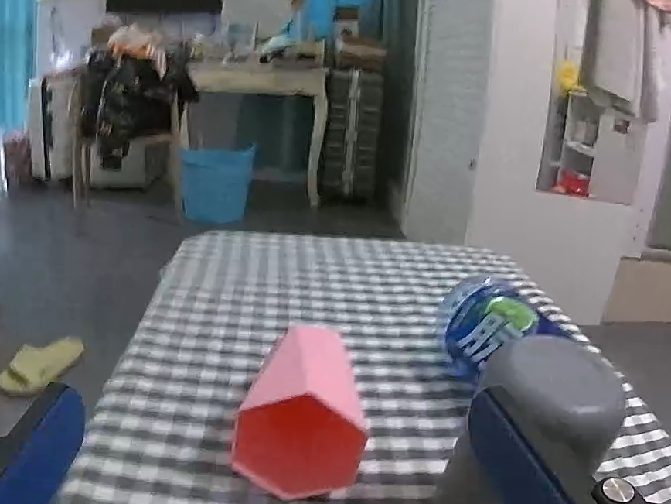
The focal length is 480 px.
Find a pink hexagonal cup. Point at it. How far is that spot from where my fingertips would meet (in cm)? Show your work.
Where the fingertips would meet: at (275, 377), depth ≈ 13.1 cm
Pink hexagonal cup: at (302, 432), depth ≈ 21.1 cm
Forward = object depth − fingertip depth = 21.1 − 13.1 = 8.0 cm
Right of the fingertips ≈ 1.2 cm
Down from the fingertips ≈ 4.8 cm
Total distance = √(forward² + right² + down²) = √(8.0² + 1.2² + 4.8²) = 9.4 cm
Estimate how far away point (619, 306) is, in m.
1.400
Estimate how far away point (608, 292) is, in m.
1.357
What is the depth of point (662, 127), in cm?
114.9
